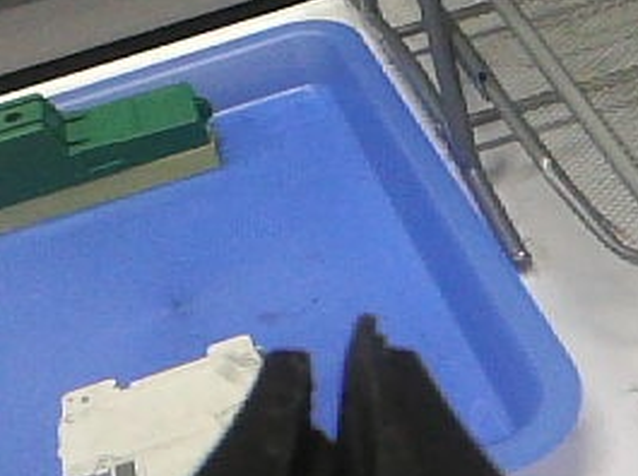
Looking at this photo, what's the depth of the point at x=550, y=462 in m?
about 0.417 meters
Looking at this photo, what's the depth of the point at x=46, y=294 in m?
about 0.540 meters
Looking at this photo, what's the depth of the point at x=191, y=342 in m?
about 0.497 meters
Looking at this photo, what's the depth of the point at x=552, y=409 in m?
about 0.396 meters
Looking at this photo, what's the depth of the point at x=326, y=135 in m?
about 0.591 meters
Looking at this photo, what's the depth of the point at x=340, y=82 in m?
about 0.602 meters
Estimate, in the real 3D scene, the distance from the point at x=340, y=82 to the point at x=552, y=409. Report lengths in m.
about 0.256 meters
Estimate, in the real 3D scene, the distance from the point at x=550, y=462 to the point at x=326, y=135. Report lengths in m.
about 0.231 meters
